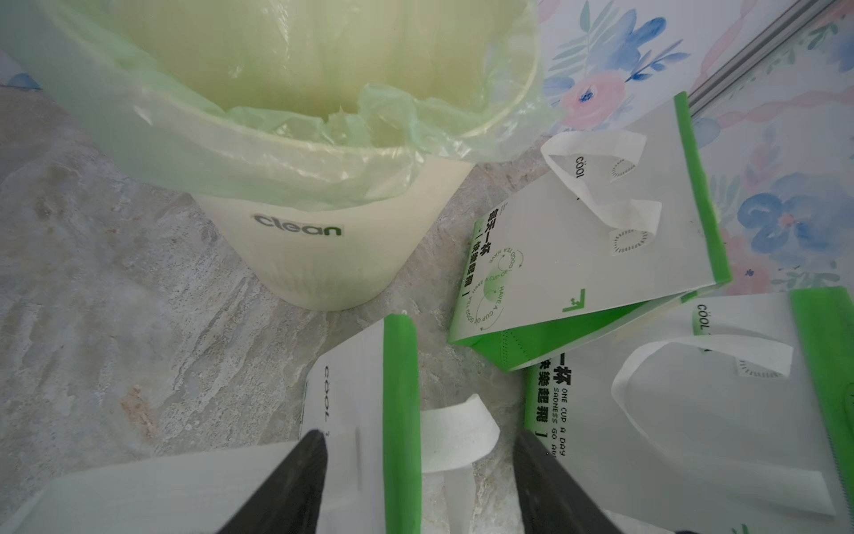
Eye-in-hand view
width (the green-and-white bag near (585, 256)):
25.5cm
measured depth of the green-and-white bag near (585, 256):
26.5cm
